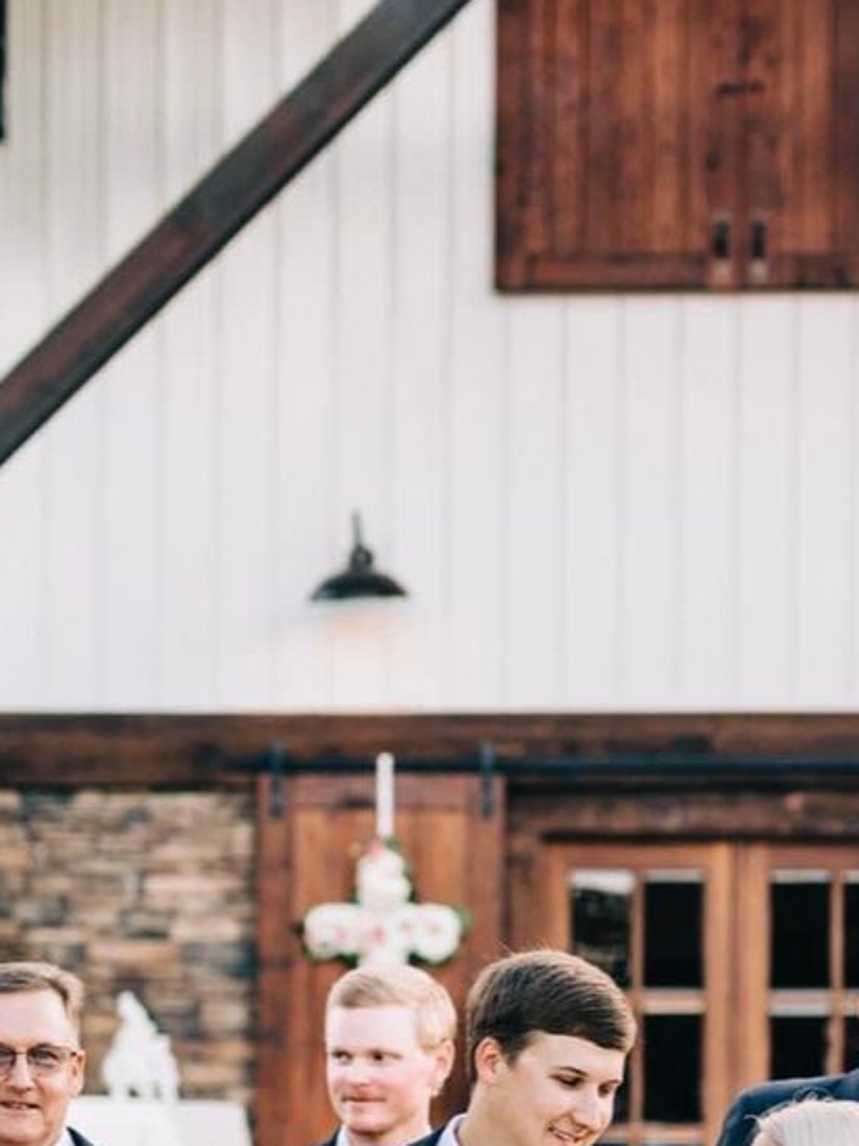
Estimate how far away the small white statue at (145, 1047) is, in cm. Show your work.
Endpoints: (132, 992), (132, 1102)
True size ≈ 37.1 cm
Size in the image = 1102 - 992 = 110 px
Focal length ≈ 3190 px
Depth = focal length * true size / size in the image = 3190 * 37.1 / 110 = 1075.9 cm
